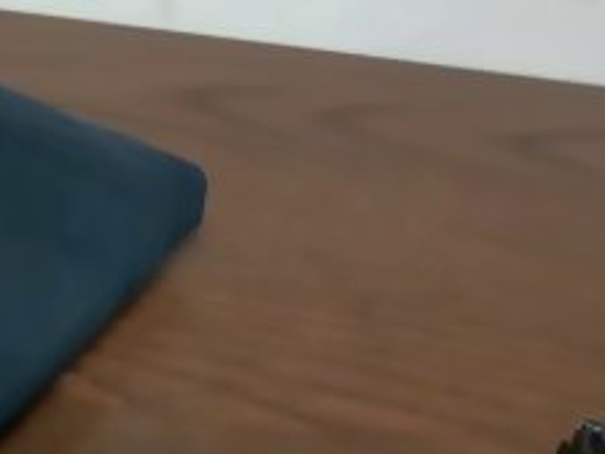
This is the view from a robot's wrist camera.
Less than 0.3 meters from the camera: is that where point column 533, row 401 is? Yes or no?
No
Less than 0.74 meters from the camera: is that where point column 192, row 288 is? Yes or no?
Yes
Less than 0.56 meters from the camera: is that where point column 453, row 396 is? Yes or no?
Yes
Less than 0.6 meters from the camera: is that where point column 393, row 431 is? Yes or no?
Yes
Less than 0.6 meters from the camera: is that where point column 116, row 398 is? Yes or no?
Yes
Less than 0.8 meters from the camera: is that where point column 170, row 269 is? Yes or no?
Yes
